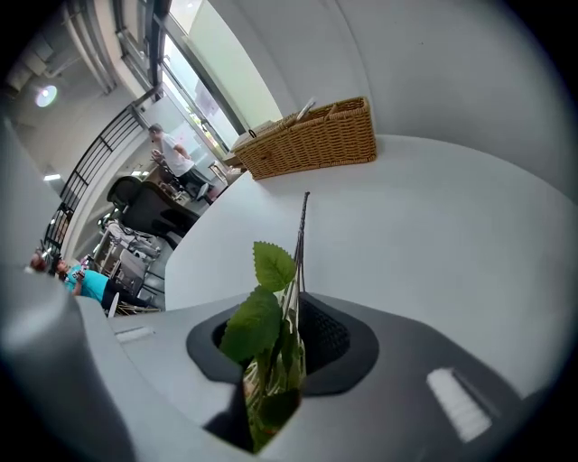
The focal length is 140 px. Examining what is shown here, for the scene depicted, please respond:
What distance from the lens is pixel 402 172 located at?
169 mm

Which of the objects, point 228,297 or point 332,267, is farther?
point 228,297

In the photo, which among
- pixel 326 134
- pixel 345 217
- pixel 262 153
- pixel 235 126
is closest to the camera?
pixel 345 217

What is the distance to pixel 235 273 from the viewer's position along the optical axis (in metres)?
0.200

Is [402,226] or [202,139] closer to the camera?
[402,226]

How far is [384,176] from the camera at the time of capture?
18.3cm

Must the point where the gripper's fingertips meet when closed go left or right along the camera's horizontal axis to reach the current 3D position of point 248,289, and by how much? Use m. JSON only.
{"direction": "left", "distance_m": 0.045}

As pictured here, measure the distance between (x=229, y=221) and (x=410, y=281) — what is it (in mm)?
325

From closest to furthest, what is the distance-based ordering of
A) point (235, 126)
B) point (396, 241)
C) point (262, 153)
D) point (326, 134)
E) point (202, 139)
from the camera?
1. point (396, 241)
2. point (326, 134)
3. point (262, 153)
4. point (235, 126)
5. point (202, 139)

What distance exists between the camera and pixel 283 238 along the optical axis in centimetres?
20.1

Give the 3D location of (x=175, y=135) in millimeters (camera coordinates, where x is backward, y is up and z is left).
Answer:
(-1822, 1699, 2061)

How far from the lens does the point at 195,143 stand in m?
2.119

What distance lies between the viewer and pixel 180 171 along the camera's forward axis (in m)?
1.607

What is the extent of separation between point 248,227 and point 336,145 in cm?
22.0

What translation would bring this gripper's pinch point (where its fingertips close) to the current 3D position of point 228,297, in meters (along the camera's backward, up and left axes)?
(-0.070, -0.048, 0.077)

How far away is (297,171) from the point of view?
29.8cm

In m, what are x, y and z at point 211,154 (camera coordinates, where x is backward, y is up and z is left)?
(-2.428, 1.507, 1.558)

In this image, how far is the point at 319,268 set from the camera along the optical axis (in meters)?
0.149

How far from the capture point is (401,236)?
0.402ft

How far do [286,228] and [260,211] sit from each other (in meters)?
0.087

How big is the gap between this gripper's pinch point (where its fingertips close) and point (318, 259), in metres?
0.068

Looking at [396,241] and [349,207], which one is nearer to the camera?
[396,241]

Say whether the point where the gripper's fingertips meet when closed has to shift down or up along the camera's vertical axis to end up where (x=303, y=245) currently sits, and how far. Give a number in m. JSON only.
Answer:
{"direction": "up", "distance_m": 0.029}

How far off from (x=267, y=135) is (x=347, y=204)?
0.204 m

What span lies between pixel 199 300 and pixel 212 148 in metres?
3.037

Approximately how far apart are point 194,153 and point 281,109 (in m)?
2.646

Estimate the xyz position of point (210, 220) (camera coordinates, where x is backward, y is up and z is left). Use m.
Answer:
(-0.350, 0.019, 0.211)
